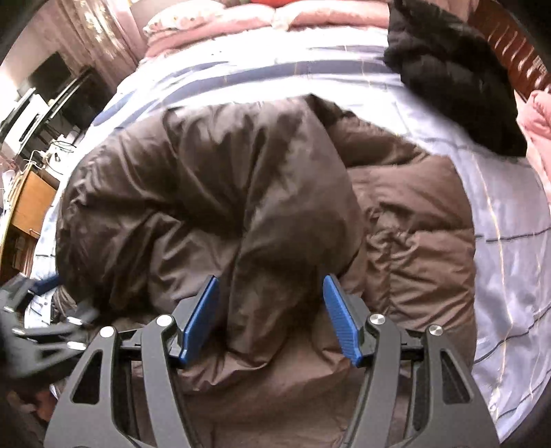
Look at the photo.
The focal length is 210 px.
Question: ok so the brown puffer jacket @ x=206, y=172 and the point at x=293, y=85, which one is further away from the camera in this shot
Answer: It's the point at x=293, y=85.

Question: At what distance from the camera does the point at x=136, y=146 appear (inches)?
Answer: The camera is 5.4 inches from the point at x=136, y=146.

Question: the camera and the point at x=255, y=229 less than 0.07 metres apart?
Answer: no

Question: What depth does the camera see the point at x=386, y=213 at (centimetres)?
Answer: Estimated at 16.7 centimetres.

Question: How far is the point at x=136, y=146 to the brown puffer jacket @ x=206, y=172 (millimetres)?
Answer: Around 68 millimetres.

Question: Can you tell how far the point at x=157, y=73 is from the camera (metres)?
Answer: Looks like 0.540 metres.

